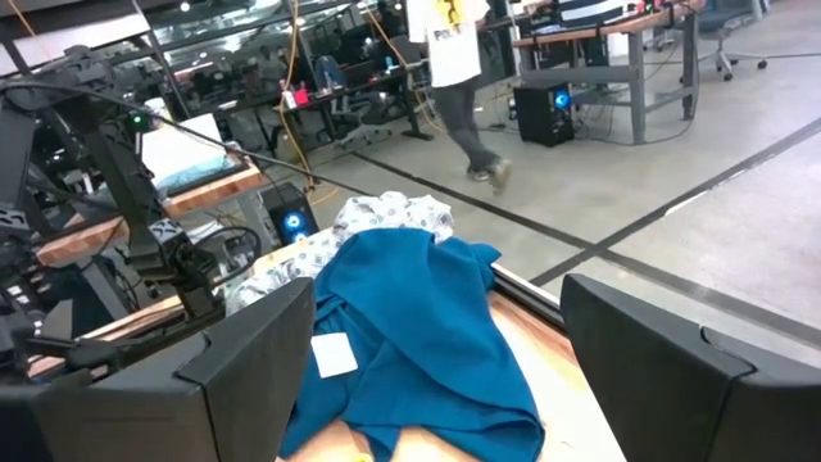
> if the hand moves 20 cm straight ahead, does it still fall short of the blue cloth at (403, 286)
Yes
> The blue cloth at (403, 286): left or right of the hand? Tell me briefly.
Left for the blue cloth at (403, 286).
